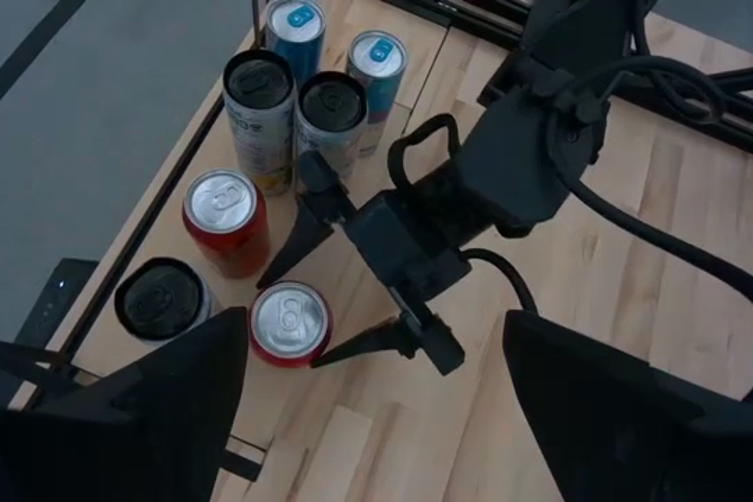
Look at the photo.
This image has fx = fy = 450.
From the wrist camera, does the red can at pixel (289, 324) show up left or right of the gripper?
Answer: Left
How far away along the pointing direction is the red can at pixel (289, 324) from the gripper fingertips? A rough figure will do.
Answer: 19 cm
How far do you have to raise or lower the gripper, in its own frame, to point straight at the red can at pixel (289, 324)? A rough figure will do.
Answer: Down 10 cm
